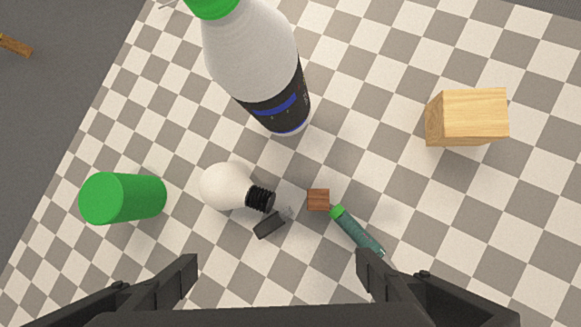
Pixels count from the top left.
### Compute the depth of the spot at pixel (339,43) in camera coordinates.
The spot at pixel (339,43) sits about 281 mm away.

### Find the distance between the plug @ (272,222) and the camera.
Roughly 259 mm from the viewpoint.

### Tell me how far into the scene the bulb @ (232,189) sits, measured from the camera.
It's 235 mm away.

